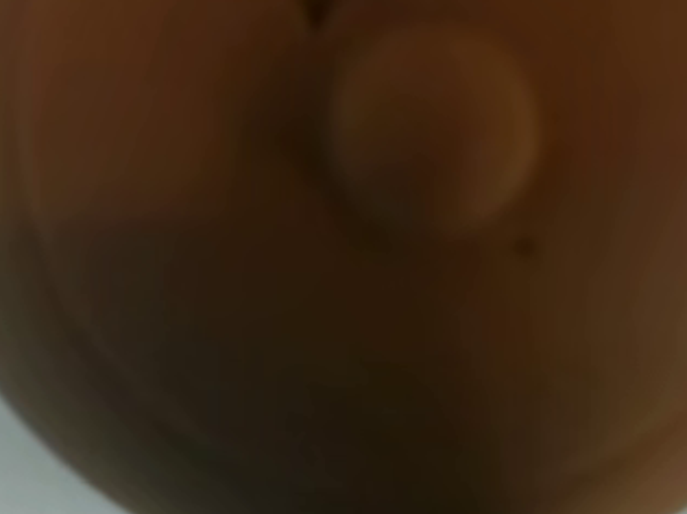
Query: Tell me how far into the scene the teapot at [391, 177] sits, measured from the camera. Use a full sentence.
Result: The estimated depth of the teapot at [391, 177] from the camera is 149 millimeters.
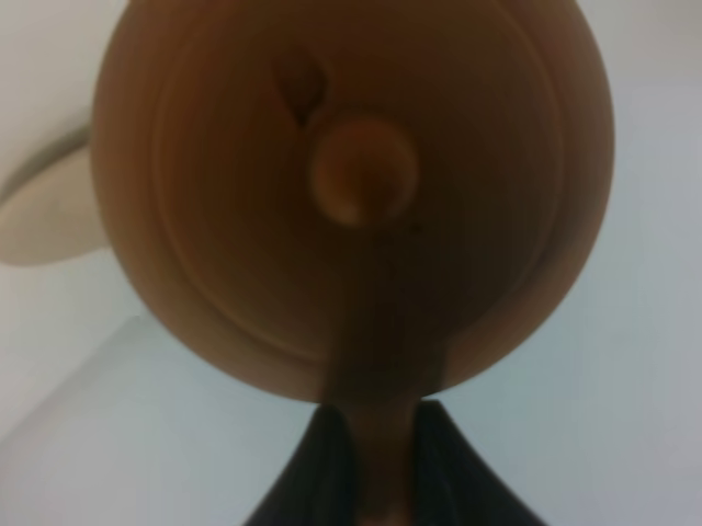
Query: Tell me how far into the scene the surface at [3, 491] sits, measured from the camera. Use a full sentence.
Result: The estimated depth of the surface at [3, 491] from the camera is 535 millimeters.
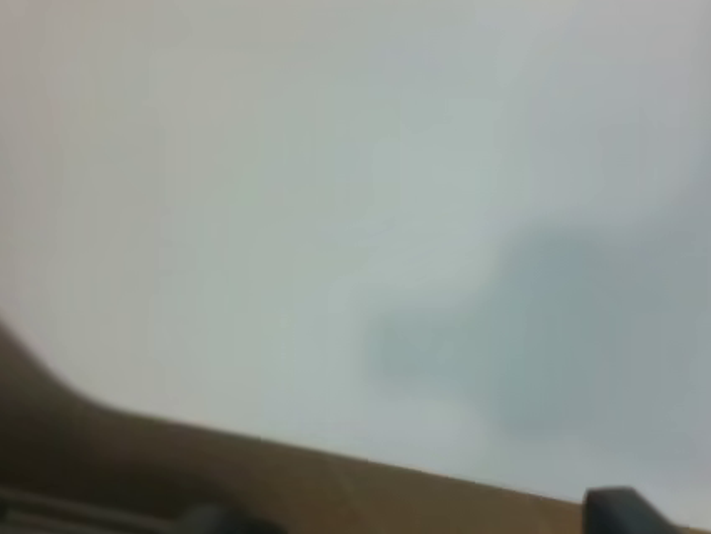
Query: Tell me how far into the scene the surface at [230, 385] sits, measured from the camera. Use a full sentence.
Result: The estimated depth of the surface at [230, 385] from the camera is 295 millimeters.
